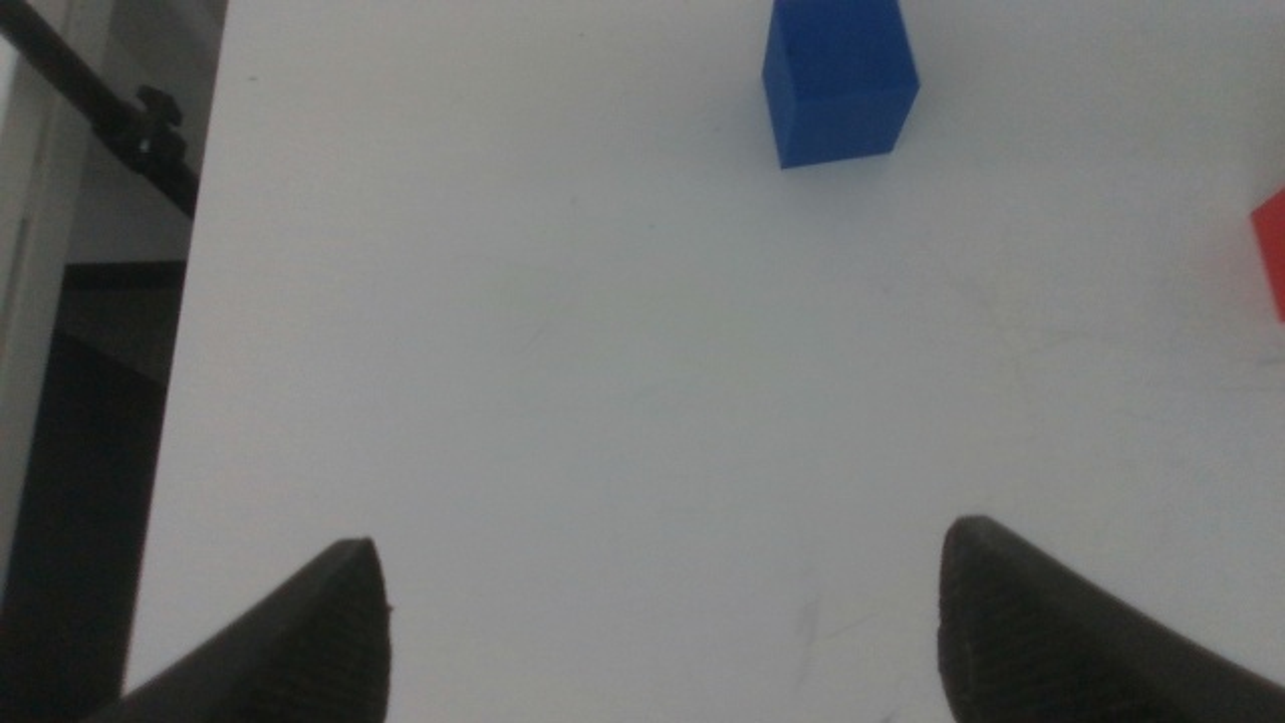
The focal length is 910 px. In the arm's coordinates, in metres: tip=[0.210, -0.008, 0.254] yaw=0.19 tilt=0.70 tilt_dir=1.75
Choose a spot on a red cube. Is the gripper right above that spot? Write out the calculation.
Red cube: pixel (1269, 250)
Where the gripper would land: (659, 651)
Gap right in the picture ≈ 0.257 m
Gap up in the picture ≈ 0.152 m
Picture right, in the arm's axes = (cos(yaw), sin(yaw)) = (cos(0.19), sin(0.19)) = (0.982, 0.189)
Picture up, in the arm's axes = (-sin(yaw), cos(yaw)) = (-0.189, 0.982)
Move = gap right × picture right + gap up × picture up = 0.257 × (0.982, 0.189) + 0.152 × (-0.189, 0.982) = (0.224, 0.198) m
Target = tip + move = (0.210, -0.008) + (0.224, 0.198) = (0.434, 0.190) m
Distance to move = √(0.224² + 0.198²) = 0.299 m
Lined up (within 0.02 m)? 0.299 ≥ 0.02, so no
